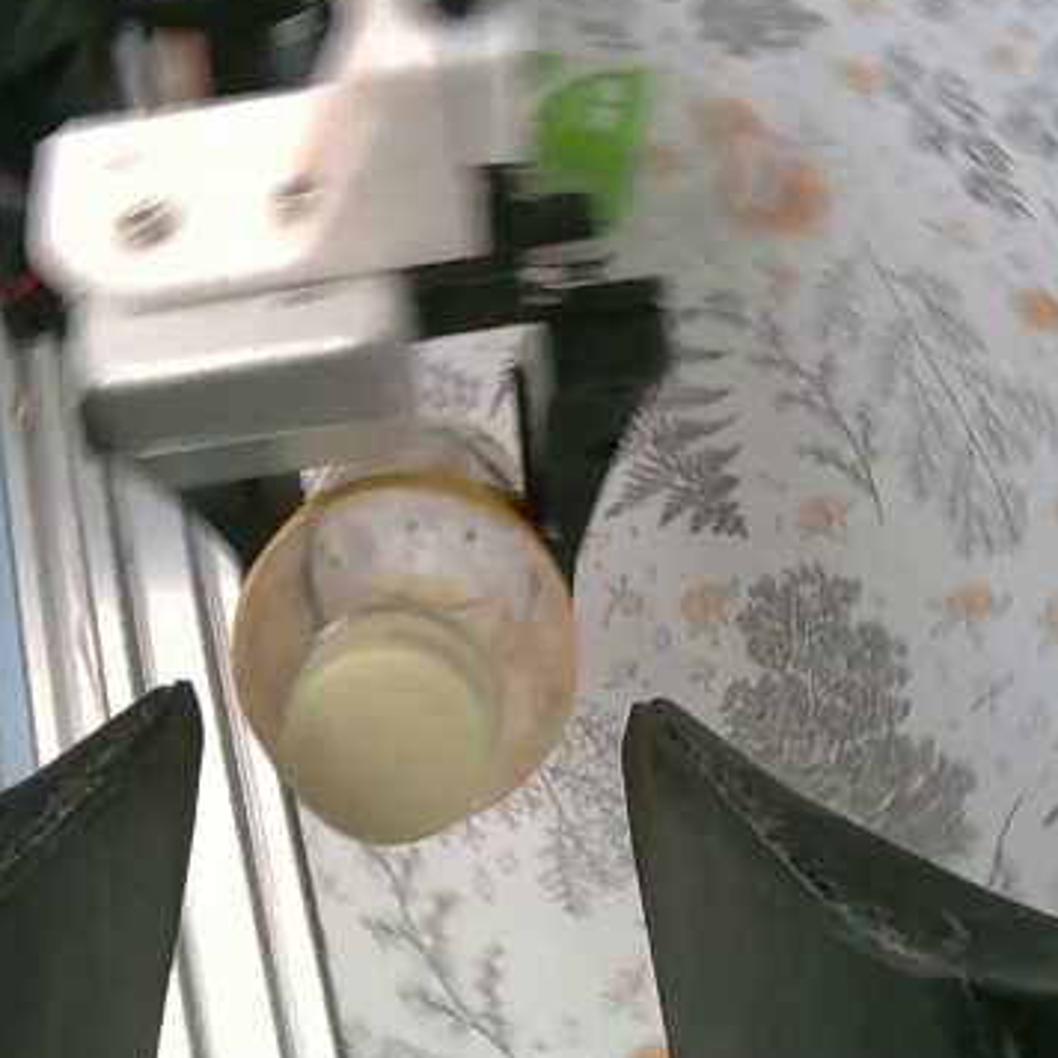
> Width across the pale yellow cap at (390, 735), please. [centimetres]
3 centimetres
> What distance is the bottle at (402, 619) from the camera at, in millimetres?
168 millimetres
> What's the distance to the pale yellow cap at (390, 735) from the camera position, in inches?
6 inches
